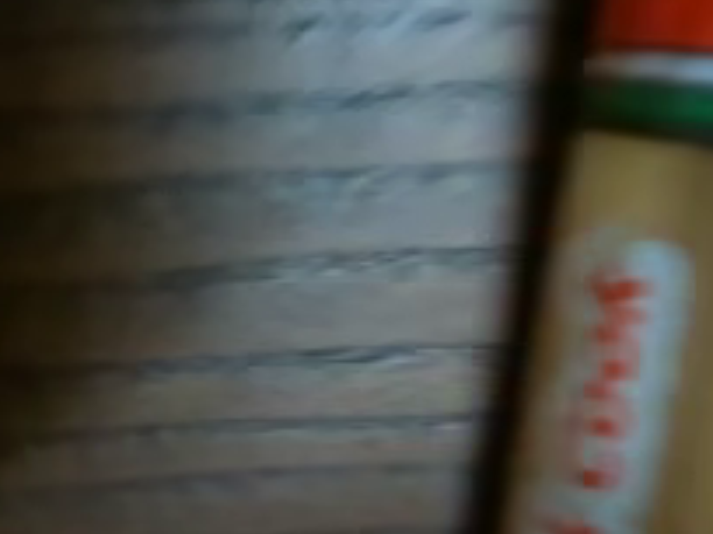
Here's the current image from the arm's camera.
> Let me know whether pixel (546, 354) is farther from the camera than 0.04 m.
Yep
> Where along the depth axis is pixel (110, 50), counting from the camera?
In this image, the depth of pixel (110, 50) is roughly 0.09 m.
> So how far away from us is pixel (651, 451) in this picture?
The camera is separated from pixel (651, 451) by 0.08 m.
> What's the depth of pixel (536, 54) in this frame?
From the viewpoint of this photo, pixel (536, 54) is 0.09 m away.
